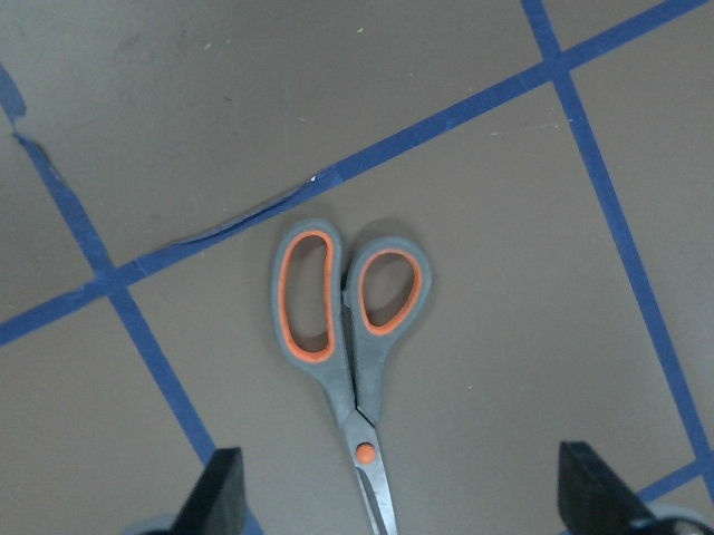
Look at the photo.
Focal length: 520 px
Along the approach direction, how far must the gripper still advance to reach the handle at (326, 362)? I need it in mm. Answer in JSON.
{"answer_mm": 92}
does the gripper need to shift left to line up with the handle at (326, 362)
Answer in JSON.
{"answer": true}
